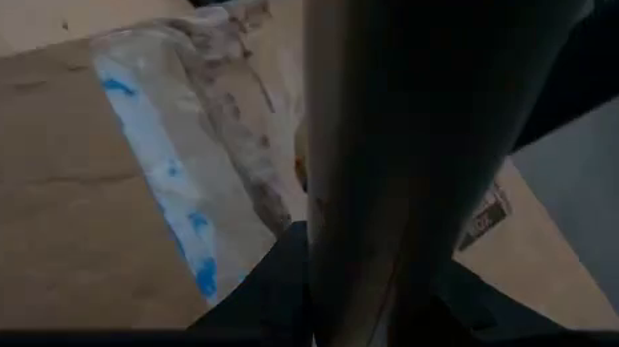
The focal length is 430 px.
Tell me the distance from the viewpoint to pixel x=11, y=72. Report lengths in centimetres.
It's 13 centimetres away.

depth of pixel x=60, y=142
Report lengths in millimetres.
Around 123 millimetres.

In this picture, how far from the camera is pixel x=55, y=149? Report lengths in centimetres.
12 centimetres, roughly.

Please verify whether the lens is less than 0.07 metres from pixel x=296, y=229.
nope

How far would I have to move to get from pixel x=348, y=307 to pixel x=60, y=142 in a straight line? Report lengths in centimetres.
Around 10 centimetres, point to point.

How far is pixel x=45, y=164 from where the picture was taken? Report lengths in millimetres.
Pixel x=45, y=164 sits about 120 millimetres away.

